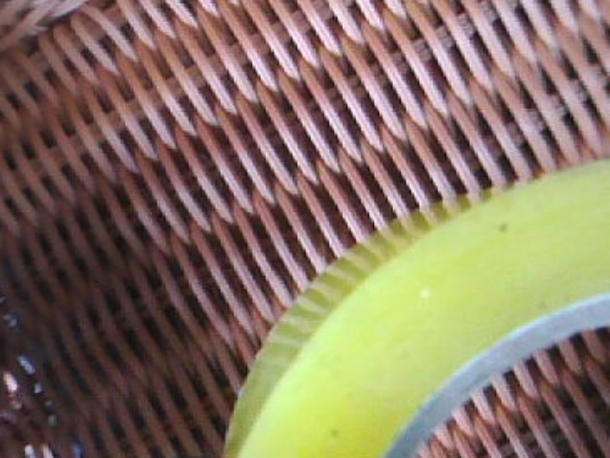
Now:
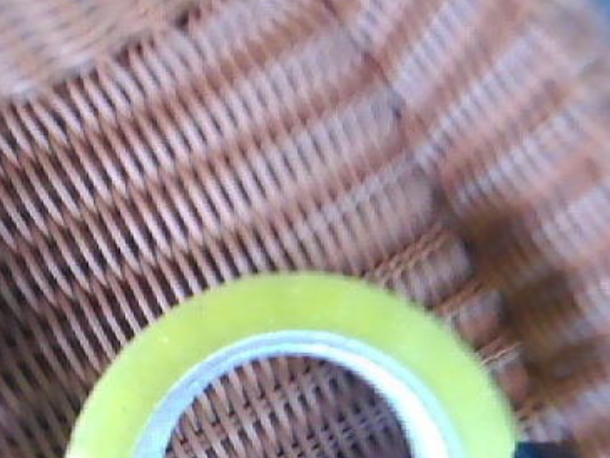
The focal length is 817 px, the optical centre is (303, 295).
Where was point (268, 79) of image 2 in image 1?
out of view
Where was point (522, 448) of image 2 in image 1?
on the gripper
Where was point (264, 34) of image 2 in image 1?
out of view
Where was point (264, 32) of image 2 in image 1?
out of view
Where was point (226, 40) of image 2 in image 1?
out of view
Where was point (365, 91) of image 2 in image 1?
out of view
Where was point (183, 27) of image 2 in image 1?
out of view
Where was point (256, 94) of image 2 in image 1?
out of view
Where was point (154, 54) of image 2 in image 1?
out of view
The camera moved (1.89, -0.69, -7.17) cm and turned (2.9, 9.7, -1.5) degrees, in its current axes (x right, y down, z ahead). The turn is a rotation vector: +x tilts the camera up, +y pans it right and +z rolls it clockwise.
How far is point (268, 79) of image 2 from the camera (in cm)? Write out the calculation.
Same point in image 1: out of view, so can't triangulate
Depth by eye: about 26.5 cm
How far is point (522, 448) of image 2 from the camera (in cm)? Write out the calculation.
Same point in image 1: it moves with the camera, so can't triangulate
Depth by eye: about 11.2 cm
